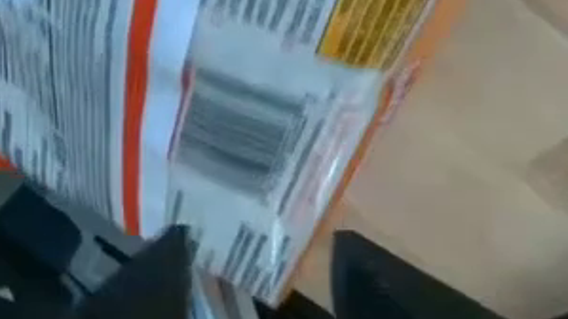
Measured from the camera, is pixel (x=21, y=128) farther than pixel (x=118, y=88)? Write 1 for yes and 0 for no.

1

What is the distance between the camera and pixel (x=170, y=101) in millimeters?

~126 millimetres

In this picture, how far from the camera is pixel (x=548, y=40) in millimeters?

~141 millimetres

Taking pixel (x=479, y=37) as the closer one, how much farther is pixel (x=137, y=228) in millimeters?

~23 millimetres

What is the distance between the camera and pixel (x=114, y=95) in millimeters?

~133 millimetres

